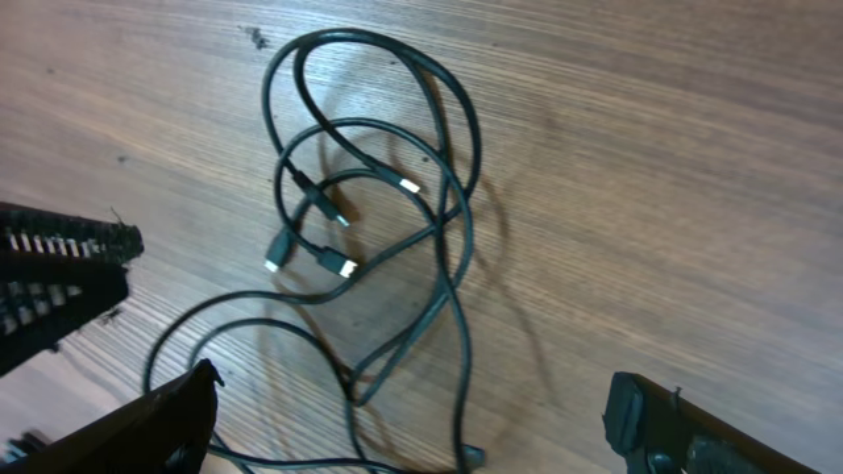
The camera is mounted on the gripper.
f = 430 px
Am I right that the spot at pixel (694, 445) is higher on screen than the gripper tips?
no
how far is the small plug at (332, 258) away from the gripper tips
around 23.0 centimeters
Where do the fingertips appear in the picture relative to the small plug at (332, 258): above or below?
below
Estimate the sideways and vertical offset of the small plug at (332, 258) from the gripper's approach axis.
left 6.4 centimeters, down 7.5 centimeters
